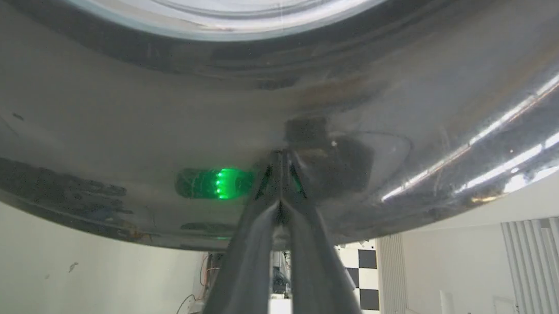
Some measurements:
Prompt: Any idea how far the point at [383, 284] is from the point at [509, 234] in feet? Answer in a sentence.
Response: Going straight from the point at [383, 284] to the point at [509, 234] covers 4.1 feet.

Prompt: Depth estimate for the point at [526, 219], please. Give it in feet. Answer in a sentence.
Response: Relative to the camera, the point at [526, 219] sits at a depth of 4.9 feet.

Prompt: the depth at the point at [383, 284] in feet? Answer in a sentence.
Response: Looking through the camera, the point at [383, 284] is about 8.1 feet away.

Prompt: How far off is the point at [541, 244] from whoever took this picture in feet? Answer in a sentence.
Response: The camera is separated from the point at [541, 244] by 4.7 feet.

